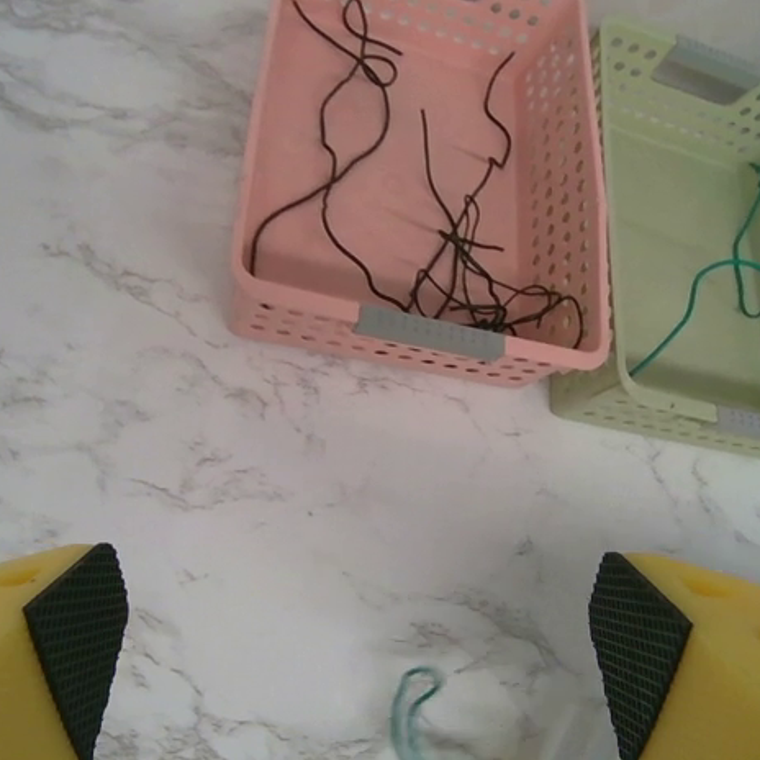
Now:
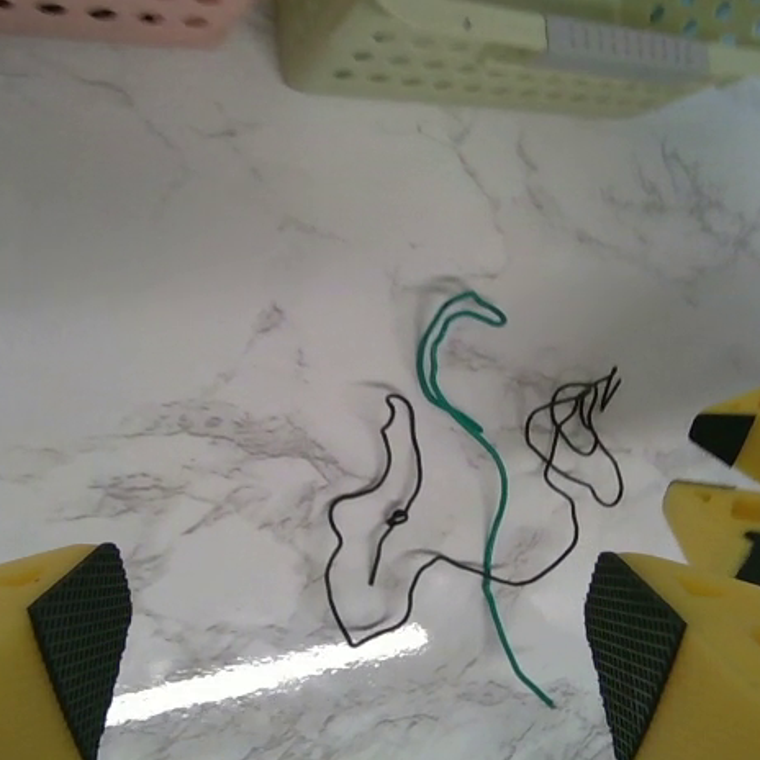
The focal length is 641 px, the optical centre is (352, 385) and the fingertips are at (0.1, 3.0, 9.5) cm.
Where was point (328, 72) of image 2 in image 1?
[581, 411]
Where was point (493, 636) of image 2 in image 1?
out of view
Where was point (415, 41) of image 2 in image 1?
[637, 406]
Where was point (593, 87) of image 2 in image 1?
[748, 441]
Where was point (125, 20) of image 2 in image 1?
[481, 374]
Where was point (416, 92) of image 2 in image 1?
[630, 427]
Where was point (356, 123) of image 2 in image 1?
[589, 439]
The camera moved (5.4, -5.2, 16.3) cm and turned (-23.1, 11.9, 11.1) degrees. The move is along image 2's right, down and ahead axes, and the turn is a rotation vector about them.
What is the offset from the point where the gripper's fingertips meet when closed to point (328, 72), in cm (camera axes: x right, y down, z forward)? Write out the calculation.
In image 1: (581, 411)
Lens distortion: small
With the camera's turn undone = (581, 411) rotated by (23.1, -11.9, -11.1) degrees = (425, 114)
Shift in x = 425 - 328 = 97 px
Pixels from centre = 425 - 352 = 73 px
Depth = (focal length · move right - pixels from centre · move ahead) / shift = (641 · 5.4 - 73 · 16.3) / 97 = (3461.4 - 1189.9) / 97 = 2271.5 / 97 = 23.4 cm
Right of the camera = (x - centre x) · depth / focal length = (328 - 352) · 23.4 / 641 = -0.9 cm
Down from the camera = (y - centre y) · depth / focal length = (72 - 385) · 23.4 / 641 = -11.4 cm
From the fingertips = (right, down, depth) - fingertips = (-0.9, -11.4, 23.4) - (0.1, 3.0, 9.5) = (-1.0, -14.4, 13.9) cm
If I closed now, would that point be between the fingertips? no
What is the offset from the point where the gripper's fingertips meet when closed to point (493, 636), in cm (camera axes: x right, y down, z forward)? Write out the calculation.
In image 1: out of view, so can't triangulate
Estimated depth ≈ 28.9 cm
Right of the camera = (x - centre x) · depth / focal length = (493 - 352) · 28.9 / 641 = 6.4 cm
Down from the camera = (y - centre y) · depth / focal length = (636 - 385) · 28.9 / 641 = 11.3 cm
From the fingertips = (right, down, depth) - fingertips = (6.4, 11.3, 28.9) - (0.1, 3.0, 9.5) = (6.3, 8.3, 19.4) cm
If I closed now, would that point be between the fingertips? no
